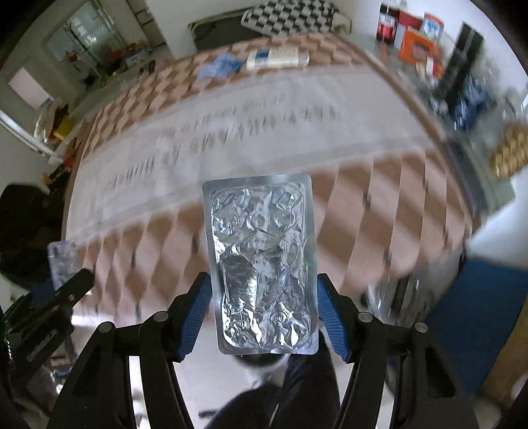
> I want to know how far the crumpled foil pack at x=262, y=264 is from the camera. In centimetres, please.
~11.9 cm
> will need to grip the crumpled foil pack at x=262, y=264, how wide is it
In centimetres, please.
~6.5 cm
